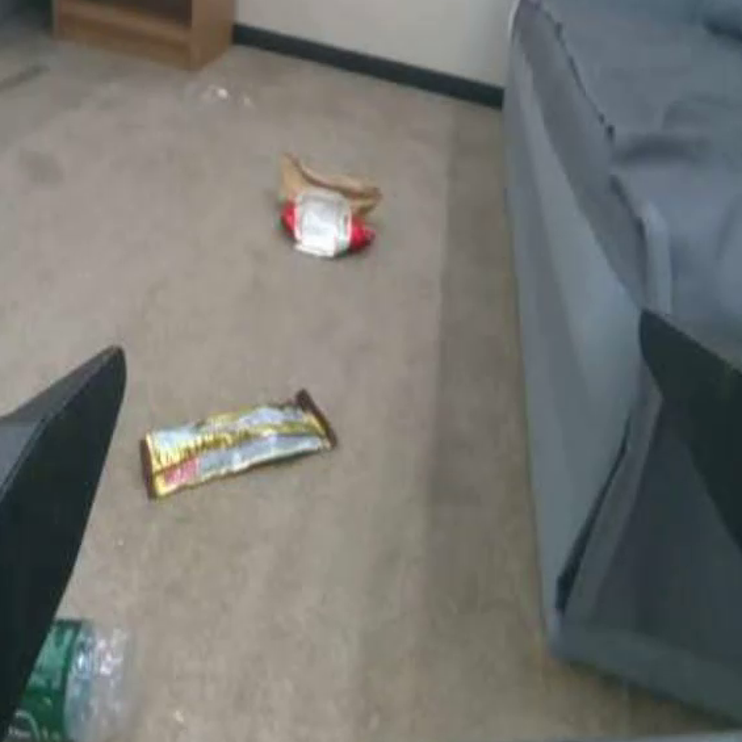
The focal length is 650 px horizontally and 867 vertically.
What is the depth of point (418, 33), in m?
1.871
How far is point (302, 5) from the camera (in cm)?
190.7
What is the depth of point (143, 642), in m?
0.511
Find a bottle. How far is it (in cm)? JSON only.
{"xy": [78, 700], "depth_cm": 43.6}
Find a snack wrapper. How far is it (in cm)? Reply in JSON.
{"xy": [183, 457], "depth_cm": 64.8}
